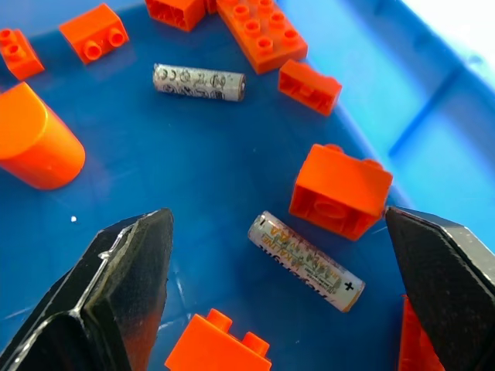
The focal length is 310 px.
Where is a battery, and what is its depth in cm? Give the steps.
Pixel: (326, 276)
Edges: (253, 223), (356, 299)
Size in pixels = √((356 - 253)² + (299 - 223)²) = 128 px
Real size ≈ 4.6 cm
Distance = focal length × real size / size in pixels = 310 × 4.6 / 128 = 11.1 cm
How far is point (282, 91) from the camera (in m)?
0.159
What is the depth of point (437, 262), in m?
0.070
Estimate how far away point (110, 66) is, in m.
0.175
